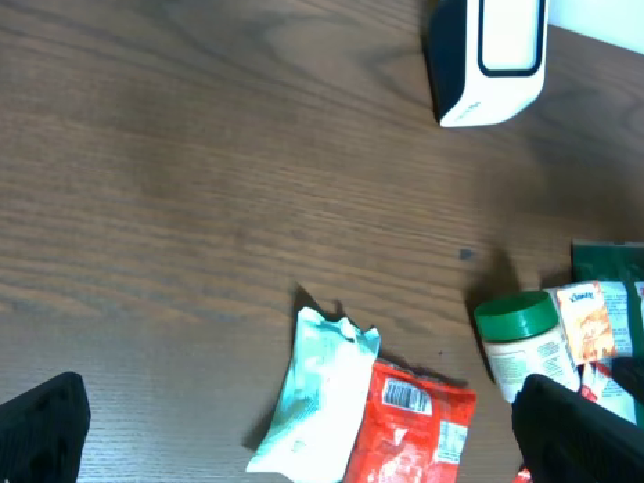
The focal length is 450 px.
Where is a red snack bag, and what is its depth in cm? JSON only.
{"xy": [418, 411], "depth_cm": 36.3}
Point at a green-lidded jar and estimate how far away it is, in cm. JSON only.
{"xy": [517, 320], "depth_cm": 37.0}
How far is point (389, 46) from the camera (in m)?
0.44
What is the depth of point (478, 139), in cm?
45.5
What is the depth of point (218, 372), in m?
0.35
